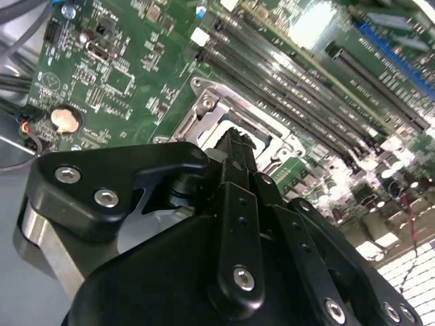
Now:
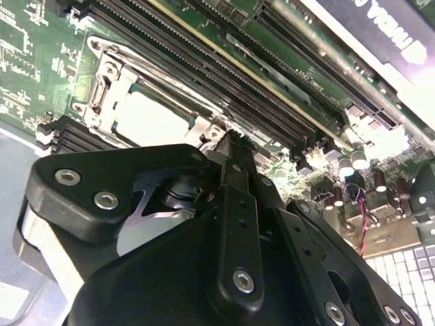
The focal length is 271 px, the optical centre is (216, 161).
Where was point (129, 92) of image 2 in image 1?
[218, 122]
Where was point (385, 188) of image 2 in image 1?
[417, 184]
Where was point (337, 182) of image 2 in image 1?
[374, 187]
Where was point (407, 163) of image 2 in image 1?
[428, 163]
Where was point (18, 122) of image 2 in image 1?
hidden
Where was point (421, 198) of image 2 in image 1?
out of view
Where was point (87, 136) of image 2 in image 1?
hidden
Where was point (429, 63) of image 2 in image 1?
out of view
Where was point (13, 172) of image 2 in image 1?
hidden
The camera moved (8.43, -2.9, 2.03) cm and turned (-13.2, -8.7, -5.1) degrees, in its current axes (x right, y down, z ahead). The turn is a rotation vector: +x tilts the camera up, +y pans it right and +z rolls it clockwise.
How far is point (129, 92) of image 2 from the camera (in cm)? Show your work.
In image 1: (218, 122)
Lens distortion: small
Corrected for the turn = (218, 122) rotated by (13.2, 8.7, 5.1) degrees = (268, 56)
Parallax in x = 268 - 129 = 139 px
Pixels from centre = 268 - 216 = 52 px
Depth = (focal length × move right - pixels from centre × move ahead) / parallax = (271 × 8.43 - 52 × 2.03) / 139 = (2284.53 - 105.56) / 139 = 2178.97 / 139 = 15.7 cm
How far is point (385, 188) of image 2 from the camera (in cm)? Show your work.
In image 1: (417, 184)
Lens distortion: small
Corrected for the turn = (417, 184) rotated by (13.2, 8.7, 5.1) degrees = (489, 142)
Parallax in x = 489 - 385 = 104 px
Pixels from centre = 489 - 216 = 273 px
Depth = (focal length × move right - pixels from centre × move ahead) / parallax = (271 × 8.43 - 273 × 2.03) / 104 = (2284.53 - 554.19) / 104 = 1730.34 / 104 = 16.6 cm
